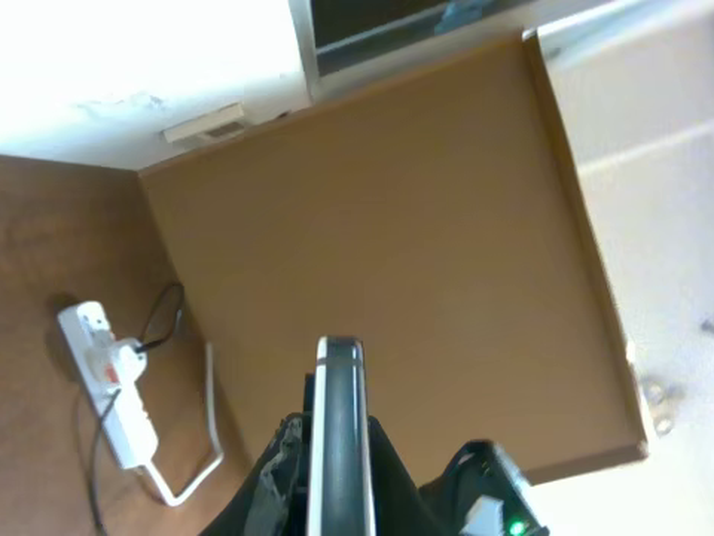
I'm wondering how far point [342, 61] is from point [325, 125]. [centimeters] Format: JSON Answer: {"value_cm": 12.2}
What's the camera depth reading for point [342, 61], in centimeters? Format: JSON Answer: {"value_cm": 90.7}
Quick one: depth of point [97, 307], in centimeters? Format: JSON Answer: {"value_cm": 58.3}
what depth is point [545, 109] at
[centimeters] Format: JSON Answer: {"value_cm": 90.7}
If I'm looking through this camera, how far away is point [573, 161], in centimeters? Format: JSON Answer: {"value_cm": 89.5}
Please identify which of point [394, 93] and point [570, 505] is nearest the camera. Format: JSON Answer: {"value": "point [394, 93]"}
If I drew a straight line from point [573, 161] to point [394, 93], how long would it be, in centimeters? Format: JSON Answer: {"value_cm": 35.2}
